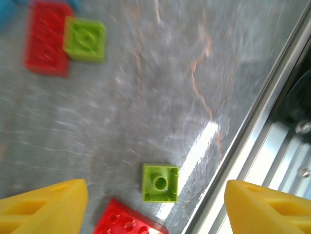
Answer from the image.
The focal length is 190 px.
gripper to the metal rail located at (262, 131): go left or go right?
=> right
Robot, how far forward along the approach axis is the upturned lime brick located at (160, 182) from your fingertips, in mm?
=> 65 millimeters
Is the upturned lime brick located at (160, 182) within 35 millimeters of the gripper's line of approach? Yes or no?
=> no
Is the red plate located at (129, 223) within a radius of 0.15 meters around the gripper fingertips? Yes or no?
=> yes
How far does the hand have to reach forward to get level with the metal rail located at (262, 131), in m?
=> 0.120 meters
